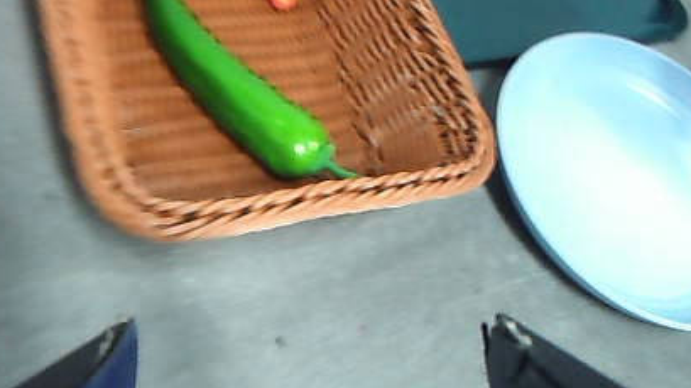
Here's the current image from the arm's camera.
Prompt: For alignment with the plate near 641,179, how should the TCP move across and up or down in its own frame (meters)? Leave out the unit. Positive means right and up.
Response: (0.203, -0.091)

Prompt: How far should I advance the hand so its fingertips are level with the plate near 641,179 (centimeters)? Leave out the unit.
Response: 33.7

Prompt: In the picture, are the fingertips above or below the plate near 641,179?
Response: below

